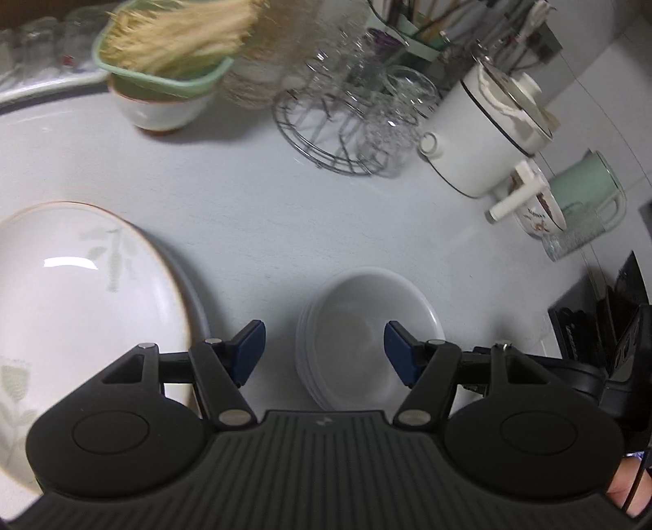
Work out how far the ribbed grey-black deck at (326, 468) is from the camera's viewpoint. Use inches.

1.8 in

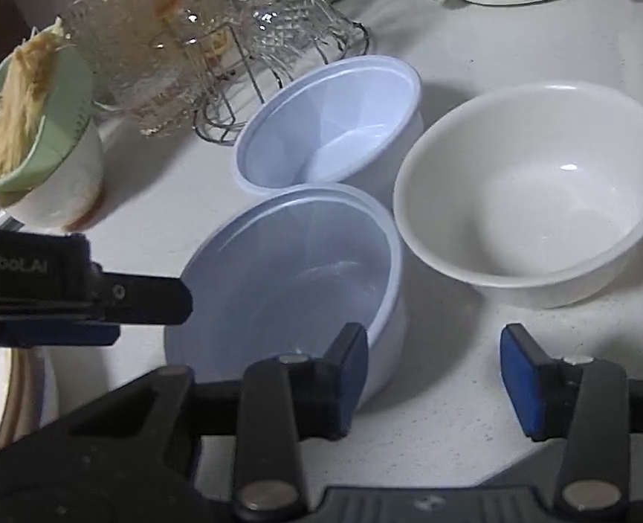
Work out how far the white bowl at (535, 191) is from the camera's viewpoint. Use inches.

10.1 in

